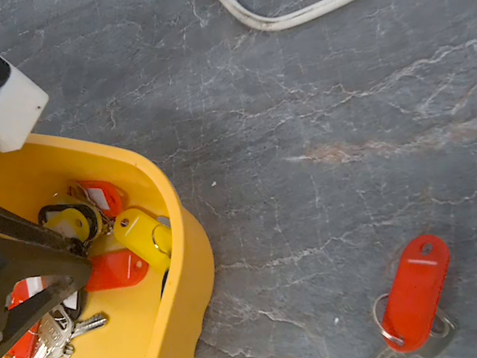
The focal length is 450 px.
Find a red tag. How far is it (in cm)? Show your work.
Pixel: (426, 261)
Endpoints: (399, 351), (432, 235)
Size in pixels = √((432 - 399)² + (351 - 235)²) = 121 px
True size ≈ 4.9 cm
Depth = focal length · true size / size in pixels = 450 · 4.9 / 121 = 18.2 cm
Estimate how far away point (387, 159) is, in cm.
22.2
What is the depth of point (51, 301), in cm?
24.9
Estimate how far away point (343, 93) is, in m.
0.241
